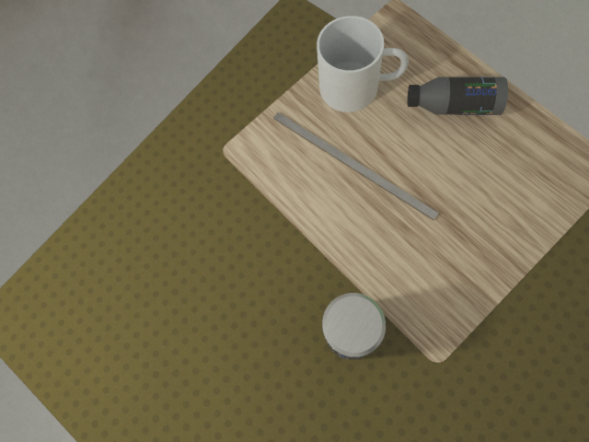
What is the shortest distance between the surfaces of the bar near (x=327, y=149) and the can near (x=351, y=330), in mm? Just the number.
153
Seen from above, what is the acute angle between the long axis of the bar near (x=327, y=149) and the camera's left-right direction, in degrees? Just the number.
37
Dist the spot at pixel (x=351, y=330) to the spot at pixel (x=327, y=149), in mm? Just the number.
286
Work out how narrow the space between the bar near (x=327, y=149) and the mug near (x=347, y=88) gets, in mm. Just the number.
53
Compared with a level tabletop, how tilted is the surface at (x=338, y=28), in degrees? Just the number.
90
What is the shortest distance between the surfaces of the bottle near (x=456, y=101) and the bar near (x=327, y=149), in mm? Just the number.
106
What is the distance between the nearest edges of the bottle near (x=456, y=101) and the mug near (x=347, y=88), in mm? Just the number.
17
